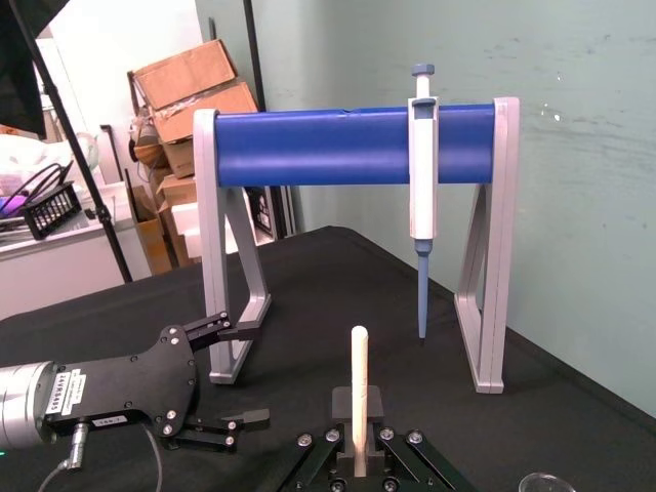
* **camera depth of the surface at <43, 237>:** 100.7 centimeters.
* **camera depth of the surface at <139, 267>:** 117.0 centimeters.
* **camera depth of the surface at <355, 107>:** 113.9 centimeters.
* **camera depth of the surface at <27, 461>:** 37.7 centimeters.
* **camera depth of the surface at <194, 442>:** 27.1 centimeters.
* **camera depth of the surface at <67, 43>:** 197.4 centimeters.
